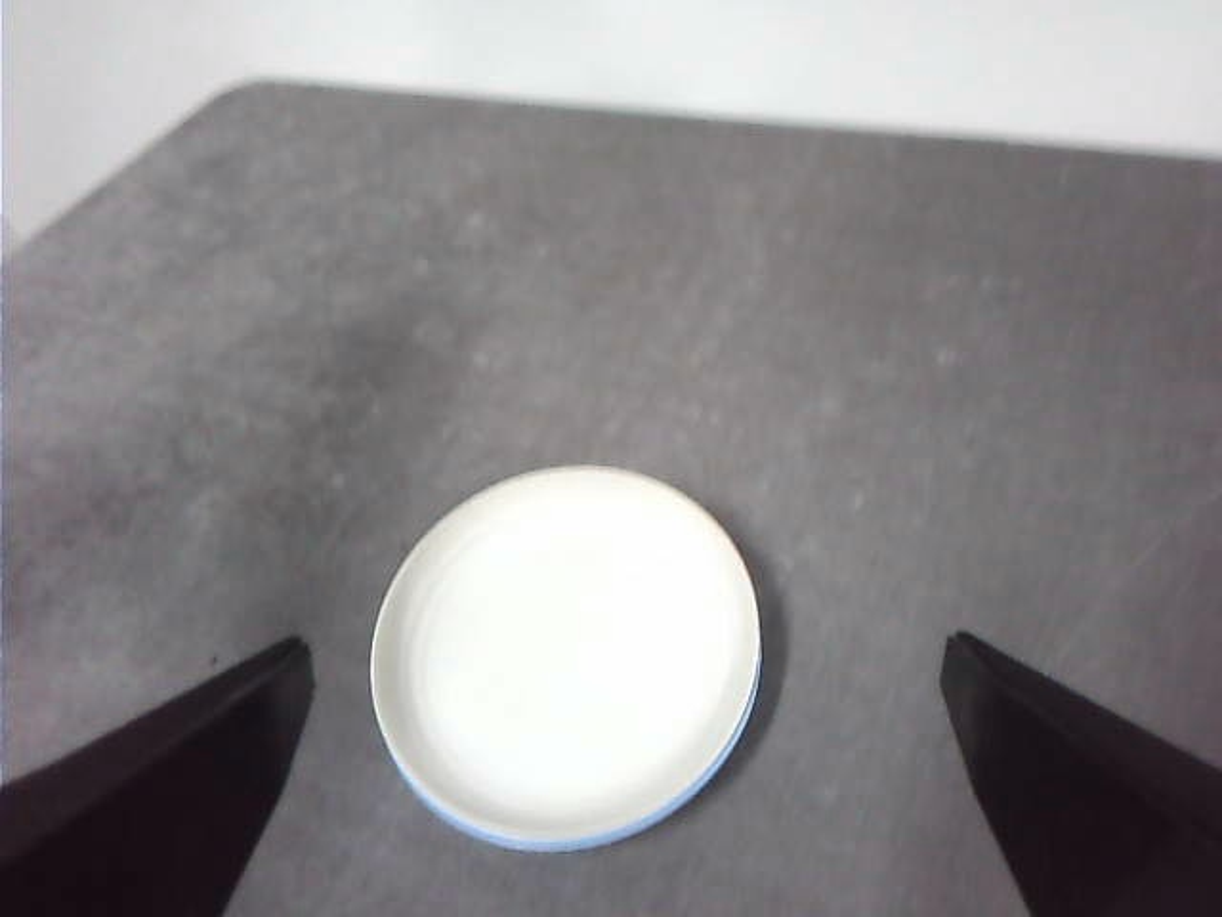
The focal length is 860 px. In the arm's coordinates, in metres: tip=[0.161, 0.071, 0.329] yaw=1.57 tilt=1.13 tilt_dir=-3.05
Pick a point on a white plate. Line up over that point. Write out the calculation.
White plate: pixel (566, 658)
Spot straight below the gripper: below the image
Offset right in the image ≈ -0.087 m
Offset up in the image ≈ 0.176 m
Image right, in the arm's axes = (cos(yaw), sin(yaw)) = (cos(1.57), sin(1.57)) = (0.001, 1.000)
Image up, in the arm's axes = (-sin(yaw), cos(yaw)) = (-1.000, 0.001)
Move = offset right × image right + offset up × image up = -0.087 × (0.001, 1.000) + 0.176 × (-1.000, 0.001) = (-0.176, -0.087) m
Goal = tip + move = (0.161, 0.071) + (-0.176, -0.087) = (-0.015, -0.016) m
Distance to move = √((-0.176)² + (-0.087)²) = 0.196 m
Lined up before moving (within 0.02 m)? 0.196 ≥ 0.02, so no
